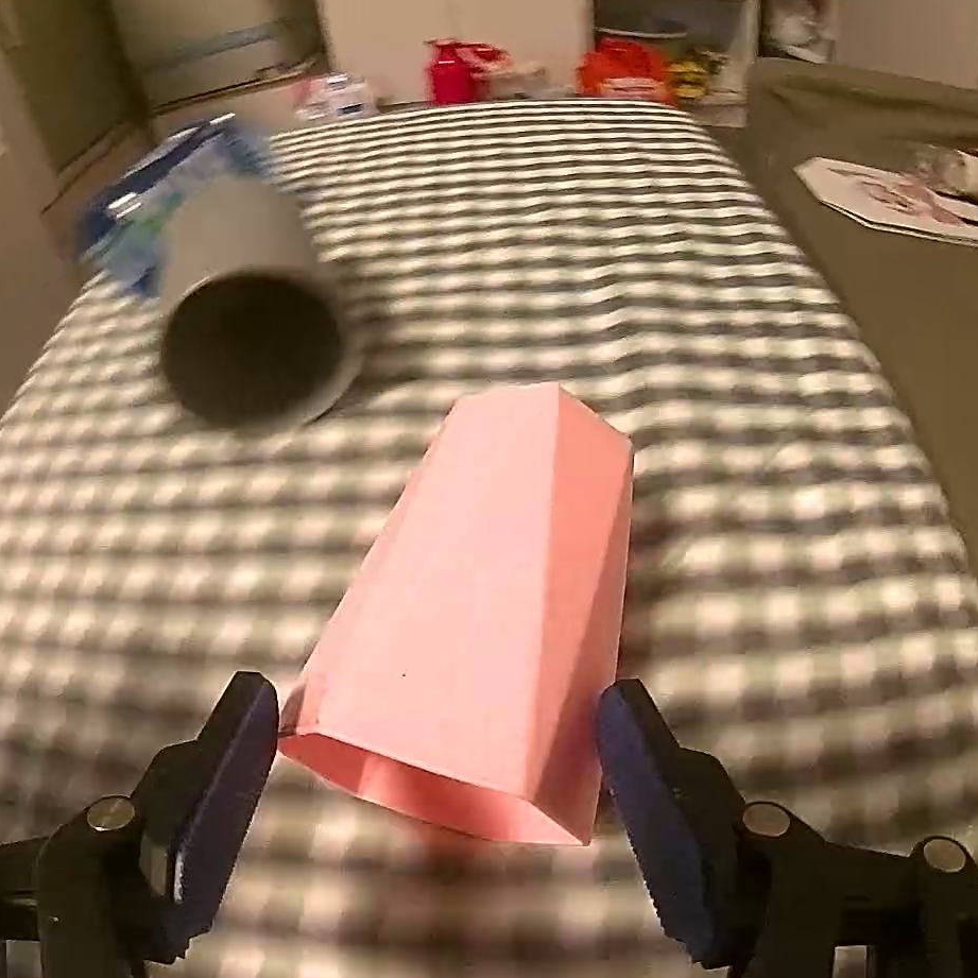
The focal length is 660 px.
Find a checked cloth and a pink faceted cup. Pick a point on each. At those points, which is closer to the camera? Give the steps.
Checked cloth: at (546, 251), depth: about 28.7 cm
Pink faceted cup: at (487, 608), depth: about 11.6 cm
Comparison: 11.6 < 28.7
Answer: pink faceted cup
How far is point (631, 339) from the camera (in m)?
0.239
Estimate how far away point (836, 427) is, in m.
0.202
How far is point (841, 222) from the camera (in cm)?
64.9
